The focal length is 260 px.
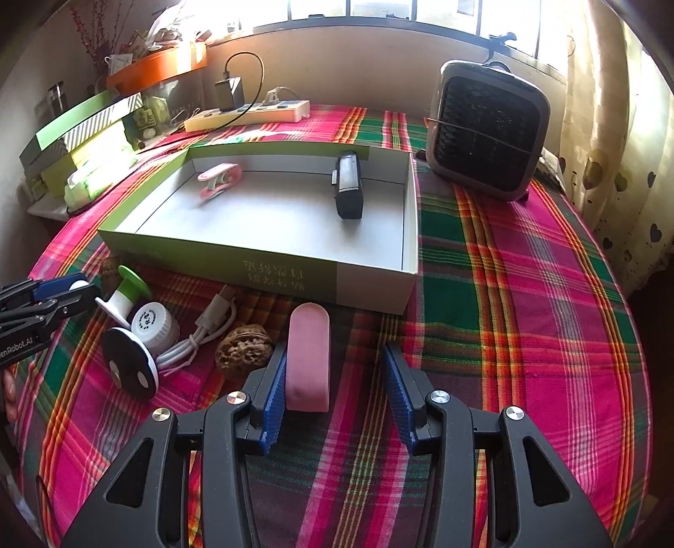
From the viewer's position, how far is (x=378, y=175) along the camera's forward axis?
225 millimetres

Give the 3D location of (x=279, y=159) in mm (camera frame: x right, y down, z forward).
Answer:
(-54, -121, 232)

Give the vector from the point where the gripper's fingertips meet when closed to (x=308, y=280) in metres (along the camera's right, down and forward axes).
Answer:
(-0.015, -0.038, 0.003)

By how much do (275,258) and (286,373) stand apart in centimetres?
5.5

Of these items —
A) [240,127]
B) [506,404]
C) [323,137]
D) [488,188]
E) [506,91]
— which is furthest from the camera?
[240,127]

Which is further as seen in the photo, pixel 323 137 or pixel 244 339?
pixel 323 137

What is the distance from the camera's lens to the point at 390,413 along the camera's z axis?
0.109 metres

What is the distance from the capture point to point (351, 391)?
0.116m

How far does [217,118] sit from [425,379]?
0.518 meters

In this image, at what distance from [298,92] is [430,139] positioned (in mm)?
444

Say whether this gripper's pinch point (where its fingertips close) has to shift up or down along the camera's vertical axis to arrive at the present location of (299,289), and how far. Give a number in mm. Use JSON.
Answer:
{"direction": "up", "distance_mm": 33}

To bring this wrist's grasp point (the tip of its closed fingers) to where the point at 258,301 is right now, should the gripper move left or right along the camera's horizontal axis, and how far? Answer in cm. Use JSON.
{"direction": "left", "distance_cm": 4.6}

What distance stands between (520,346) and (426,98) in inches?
21.34

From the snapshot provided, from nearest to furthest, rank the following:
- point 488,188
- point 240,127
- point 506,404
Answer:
point 506,404 < point 488,188 < point 240,127

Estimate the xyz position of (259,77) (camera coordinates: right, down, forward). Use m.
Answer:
(-0.184, -0.501, 0.466)

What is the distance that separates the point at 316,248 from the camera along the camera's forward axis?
174mm

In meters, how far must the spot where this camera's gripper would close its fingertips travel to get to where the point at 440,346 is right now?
0.056

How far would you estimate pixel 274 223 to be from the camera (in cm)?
19.1

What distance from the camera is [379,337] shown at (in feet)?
0.439

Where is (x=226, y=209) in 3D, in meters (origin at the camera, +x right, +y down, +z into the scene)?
(-0.095, -0.063, 0.205)

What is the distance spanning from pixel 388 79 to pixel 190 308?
22.45 inches

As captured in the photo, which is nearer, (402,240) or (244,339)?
(244,339)

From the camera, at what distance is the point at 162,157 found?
0.321 meters

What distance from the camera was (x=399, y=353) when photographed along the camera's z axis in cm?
10.8

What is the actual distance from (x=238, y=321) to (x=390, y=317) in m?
0.086

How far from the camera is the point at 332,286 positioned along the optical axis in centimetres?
13.2

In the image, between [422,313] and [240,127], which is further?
[240,127]
